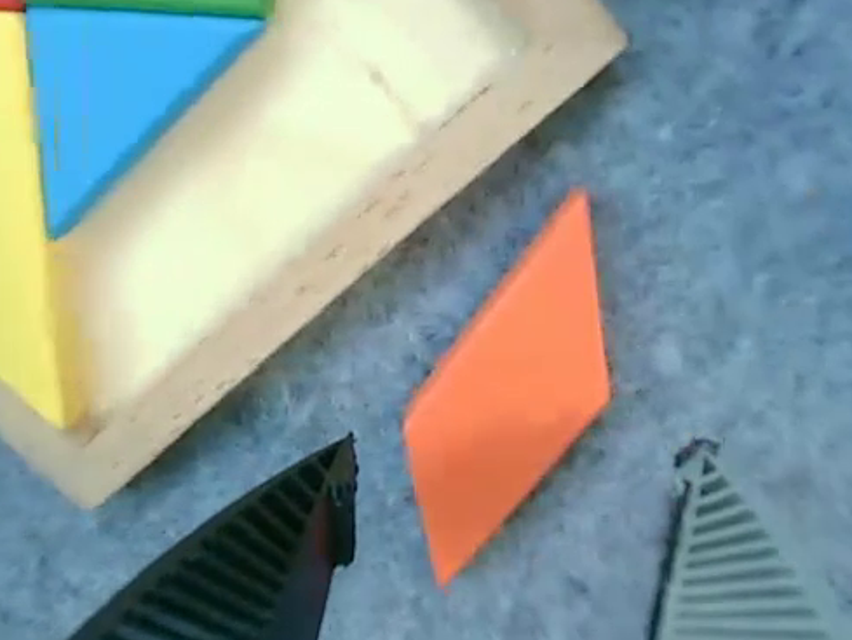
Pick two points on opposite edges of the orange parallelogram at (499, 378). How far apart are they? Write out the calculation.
True size ≈ 2.7 cm
Edge pixels: (454, 344), (577, 438)
Apparent size = √((577 - 454)² + (438 - 344)²) = 155 px
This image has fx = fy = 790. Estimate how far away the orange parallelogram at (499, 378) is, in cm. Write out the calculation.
Distance = focal length · true size / apparent size = 790 · 2.7 / 155 = 13.8 cm
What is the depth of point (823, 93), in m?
0.12
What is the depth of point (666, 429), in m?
0.14
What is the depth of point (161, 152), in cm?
13.1
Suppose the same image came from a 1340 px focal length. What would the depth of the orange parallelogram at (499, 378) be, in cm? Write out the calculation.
Distance = focal length · true size / apparent size = 1340 · 2.7 / 155 = 23.3 cm
